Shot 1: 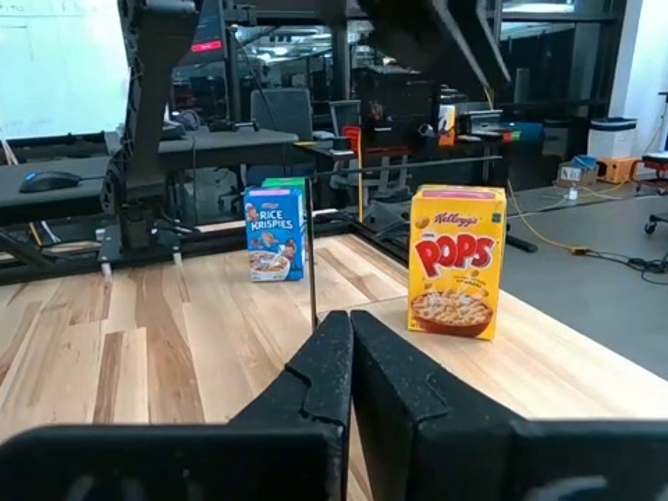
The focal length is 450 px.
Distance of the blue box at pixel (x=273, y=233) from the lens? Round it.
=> Around 0.62 m.
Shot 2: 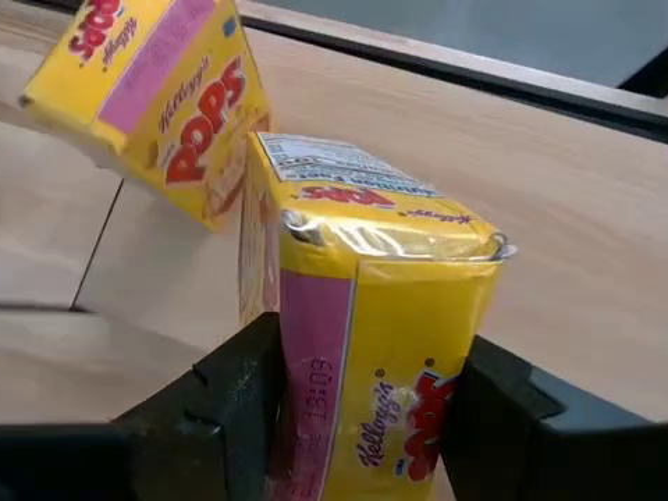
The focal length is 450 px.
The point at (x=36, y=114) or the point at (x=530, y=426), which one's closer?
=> The point at (x=530, y=426).
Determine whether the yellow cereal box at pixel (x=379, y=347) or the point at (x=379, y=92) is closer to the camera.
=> The yellow cereal box at pixel (x=379, y=347).
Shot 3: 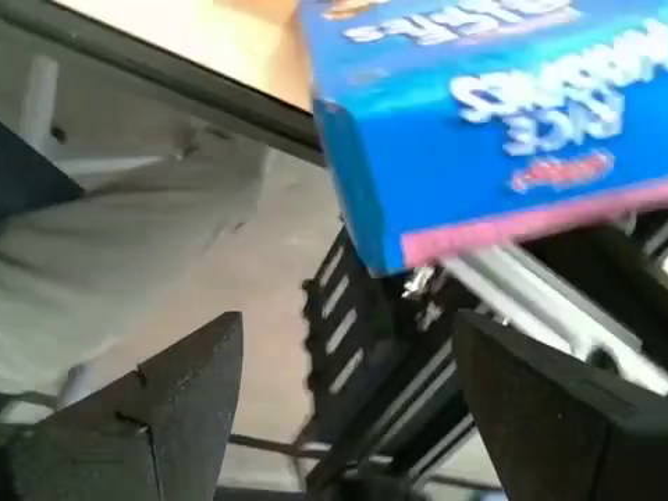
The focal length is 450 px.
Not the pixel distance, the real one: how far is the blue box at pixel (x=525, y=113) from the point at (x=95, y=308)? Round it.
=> Around 0.54 m.
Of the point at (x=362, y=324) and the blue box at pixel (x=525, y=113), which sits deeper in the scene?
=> The point at (x=362, y=324).
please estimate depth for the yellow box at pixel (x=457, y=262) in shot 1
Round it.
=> Around 0.39 m.
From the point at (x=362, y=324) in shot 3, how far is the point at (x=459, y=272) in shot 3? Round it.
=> Around 0.16 m.
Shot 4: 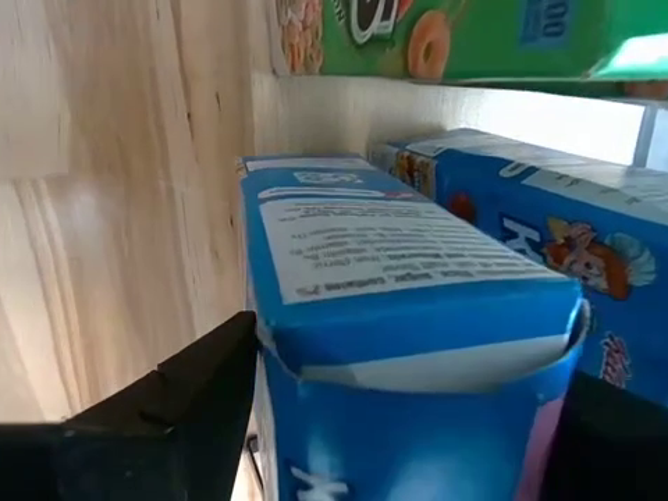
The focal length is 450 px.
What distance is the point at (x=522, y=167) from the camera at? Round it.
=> Around 0.12 m.
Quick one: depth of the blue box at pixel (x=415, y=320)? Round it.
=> Around 0.06 m.
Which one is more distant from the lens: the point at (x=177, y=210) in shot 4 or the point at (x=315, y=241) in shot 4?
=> The point at (x=177, y=210) in shot 4.
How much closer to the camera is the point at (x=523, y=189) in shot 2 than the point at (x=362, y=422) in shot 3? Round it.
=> 0.06 m.
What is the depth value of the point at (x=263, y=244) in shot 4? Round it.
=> Around 0.08 m.
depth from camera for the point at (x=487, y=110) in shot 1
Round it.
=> Around 3.53 m.
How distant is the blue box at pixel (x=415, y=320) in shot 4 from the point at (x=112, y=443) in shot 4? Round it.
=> Around 0.04 m.
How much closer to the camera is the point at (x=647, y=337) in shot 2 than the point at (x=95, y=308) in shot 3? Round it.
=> 0.26 m.
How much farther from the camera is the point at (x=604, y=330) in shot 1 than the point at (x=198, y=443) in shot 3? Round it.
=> 2.20 m.
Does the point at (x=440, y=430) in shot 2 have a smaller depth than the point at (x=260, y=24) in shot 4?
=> Yes.
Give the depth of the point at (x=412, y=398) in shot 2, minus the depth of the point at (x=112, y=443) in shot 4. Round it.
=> 0.04 m.
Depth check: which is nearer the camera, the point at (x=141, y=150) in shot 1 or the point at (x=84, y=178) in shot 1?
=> The point at (x=141, y=150) in shot 1.
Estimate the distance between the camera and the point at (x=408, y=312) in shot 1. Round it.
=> Around 0.41 m.
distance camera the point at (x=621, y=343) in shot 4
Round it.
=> Around 0.09 m.
